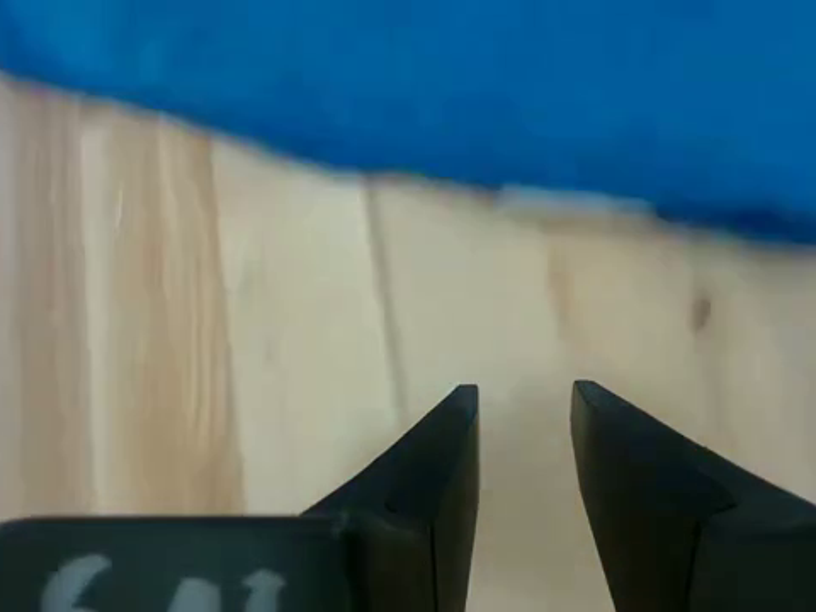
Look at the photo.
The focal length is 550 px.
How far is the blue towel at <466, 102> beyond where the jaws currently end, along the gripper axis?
Approximately 60 millimetres

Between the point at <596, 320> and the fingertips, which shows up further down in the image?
The fingertips

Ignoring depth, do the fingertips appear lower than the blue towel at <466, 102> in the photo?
Yes

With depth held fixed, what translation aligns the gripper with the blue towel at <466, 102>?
Left by 11 millimetres and up by 58 millimetres

